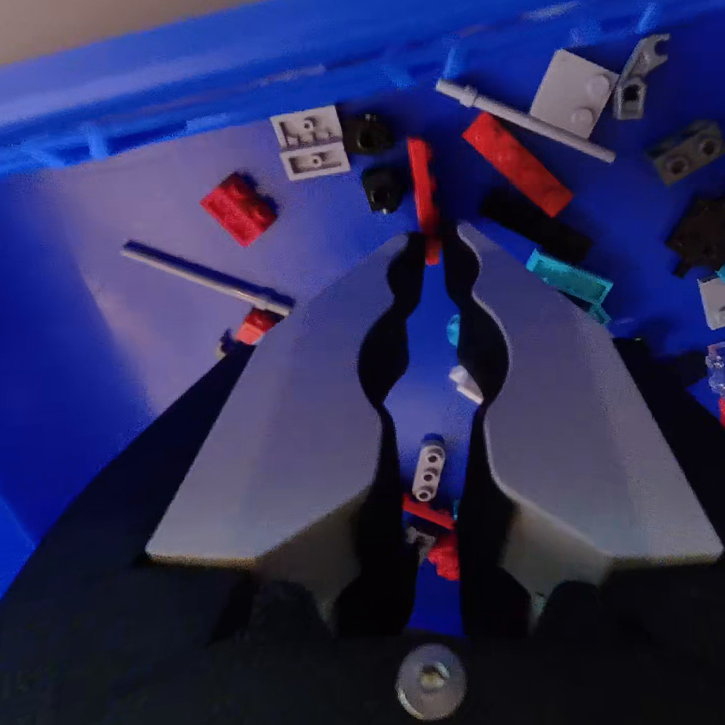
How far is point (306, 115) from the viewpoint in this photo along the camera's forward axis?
13.4 cm

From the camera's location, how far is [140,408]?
7.71 inches

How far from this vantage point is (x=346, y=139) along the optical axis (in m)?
0.135

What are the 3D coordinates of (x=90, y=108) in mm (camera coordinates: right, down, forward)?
(-23, -22, 50)

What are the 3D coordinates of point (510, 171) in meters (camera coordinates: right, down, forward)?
(0.038, -0.048, 0.136)

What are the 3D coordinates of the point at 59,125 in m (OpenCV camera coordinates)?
(-0.029, -0.023, 0.057)

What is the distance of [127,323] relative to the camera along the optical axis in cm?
17.9

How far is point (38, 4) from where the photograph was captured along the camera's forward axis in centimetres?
13.5

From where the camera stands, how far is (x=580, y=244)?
0.476 feet

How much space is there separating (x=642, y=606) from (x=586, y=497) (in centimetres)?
1.4

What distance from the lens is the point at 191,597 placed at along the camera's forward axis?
6.7 centimetres

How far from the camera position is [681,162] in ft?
0.406

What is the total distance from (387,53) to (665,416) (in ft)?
0.200

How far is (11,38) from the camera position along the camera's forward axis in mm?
140
